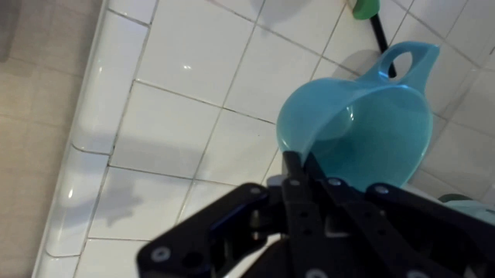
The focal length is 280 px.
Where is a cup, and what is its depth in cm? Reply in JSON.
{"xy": [371, 139], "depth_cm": 22.0}
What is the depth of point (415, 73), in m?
0.200
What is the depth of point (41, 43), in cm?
109.2
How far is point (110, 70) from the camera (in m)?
0.308
